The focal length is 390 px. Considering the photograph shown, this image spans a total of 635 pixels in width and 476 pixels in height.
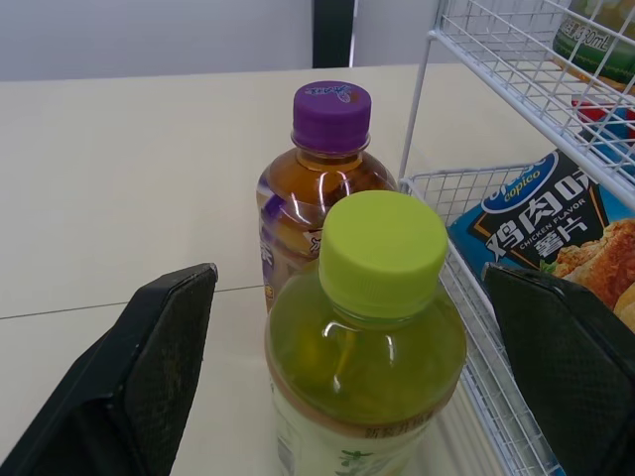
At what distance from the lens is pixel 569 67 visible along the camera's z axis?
16.6 cm

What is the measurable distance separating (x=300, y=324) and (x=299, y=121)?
7.6 cm

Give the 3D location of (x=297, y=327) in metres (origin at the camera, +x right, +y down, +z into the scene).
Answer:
(-0.006, 0.025, 0.108)

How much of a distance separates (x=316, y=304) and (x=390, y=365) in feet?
0.080

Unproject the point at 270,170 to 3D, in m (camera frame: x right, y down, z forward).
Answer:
(-0.021, -0.030, 0.170)

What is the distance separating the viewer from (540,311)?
7.8 centimetres

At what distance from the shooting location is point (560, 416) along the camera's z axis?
72 mm

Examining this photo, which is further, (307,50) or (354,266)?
(307,50)

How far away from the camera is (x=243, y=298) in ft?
0.867

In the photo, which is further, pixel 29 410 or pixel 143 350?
pixel 29 410

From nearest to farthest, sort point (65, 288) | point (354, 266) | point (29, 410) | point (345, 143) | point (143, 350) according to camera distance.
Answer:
1. point (143, 350)
2. point (354, 266)
3. point (345, 143)
4. point (29, 410)
5. point (65, 288)

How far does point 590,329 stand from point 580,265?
0.140 meters

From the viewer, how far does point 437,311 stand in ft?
0.344

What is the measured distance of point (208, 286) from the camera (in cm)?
9.9

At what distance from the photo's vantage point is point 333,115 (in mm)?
137

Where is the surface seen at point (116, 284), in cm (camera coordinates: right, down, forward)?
(-14.2, 3.2, 27.2)

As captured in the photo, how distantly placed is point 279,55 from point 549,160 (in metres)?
0.583

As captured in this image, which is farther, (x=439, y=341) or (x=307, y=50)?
(x=307, y=50)

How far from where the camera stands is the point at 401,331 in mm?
97

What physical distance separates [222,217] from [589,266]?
25.4cm

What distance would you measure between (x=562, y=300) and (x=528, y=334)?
14mm

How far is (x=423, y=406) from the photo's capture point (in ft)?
0.331

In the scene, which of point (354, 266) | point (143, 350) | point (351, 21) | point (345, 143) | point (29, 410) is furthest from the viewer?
point (351, 21)
